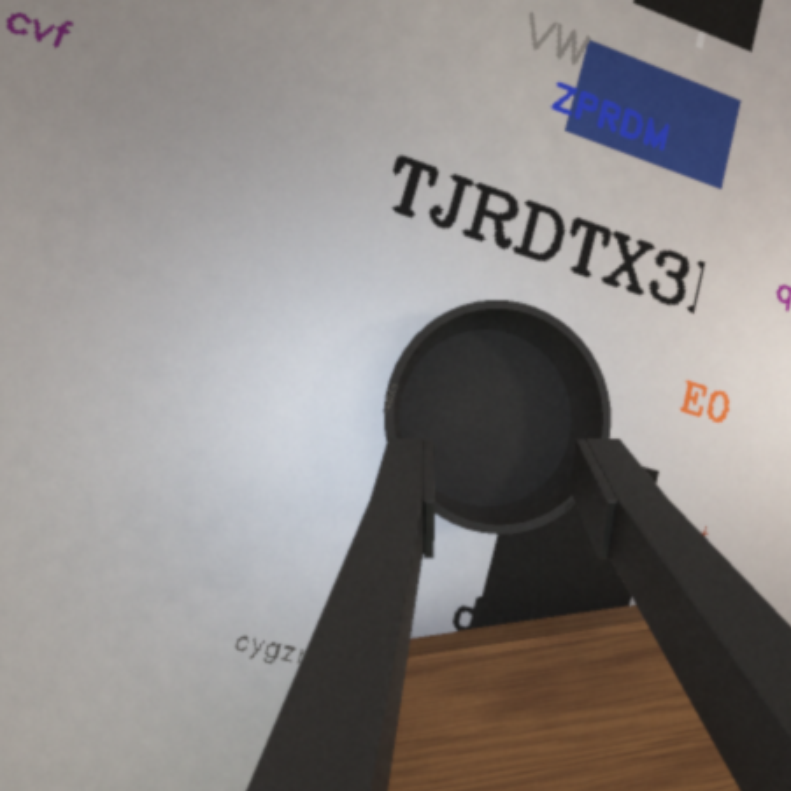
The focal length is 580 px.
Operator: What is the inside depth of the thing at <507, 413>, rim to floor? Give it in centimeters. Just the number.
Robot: 1.6
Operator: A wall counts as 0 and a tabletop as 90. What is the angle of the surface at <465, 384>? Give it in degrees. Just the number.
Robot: 90
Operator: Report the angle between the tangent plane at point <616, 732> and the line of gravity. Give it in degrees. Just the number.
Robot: 90
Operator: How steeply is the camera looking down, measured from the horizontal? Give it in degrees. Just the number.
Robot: 83
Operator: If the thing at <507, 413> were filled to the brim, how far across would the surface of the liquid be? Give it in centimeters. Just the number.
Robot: 6.2
